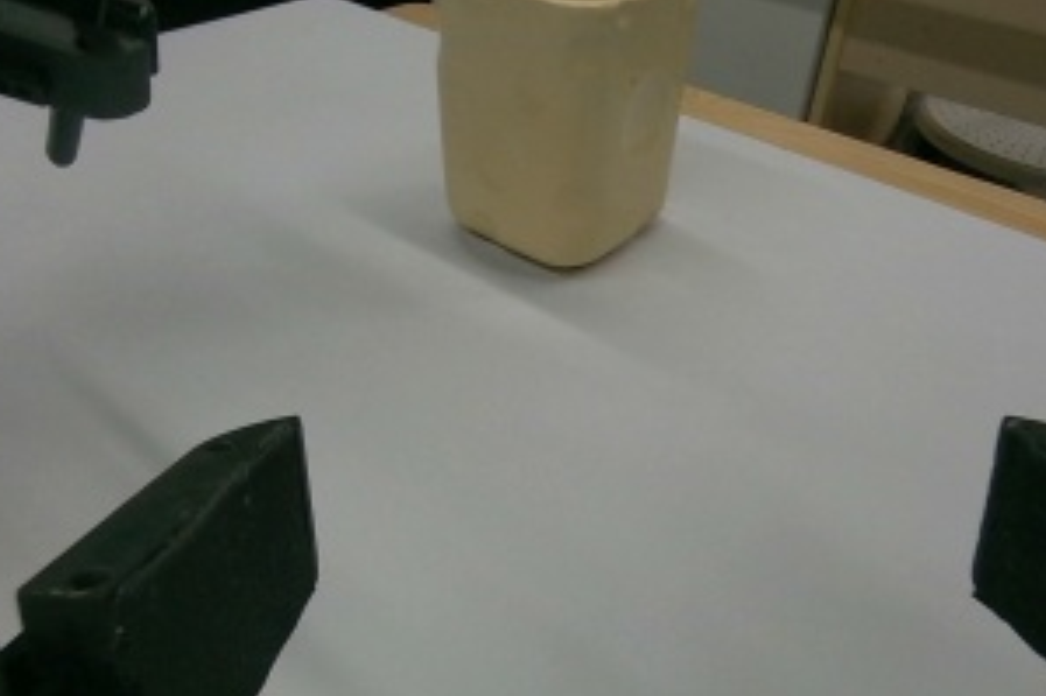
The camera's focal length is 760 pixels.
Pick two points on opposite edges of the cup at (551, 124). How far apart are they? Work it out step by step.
Real span ≈ 9.6 cm
Edge pixels: (442, 124), (676, 124)
Span in pixels = 676 − 442 = 234 px
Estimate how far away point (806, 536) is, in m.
0.229
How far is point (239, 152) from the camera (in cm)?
39.7
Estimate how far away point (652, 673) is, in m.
0.194
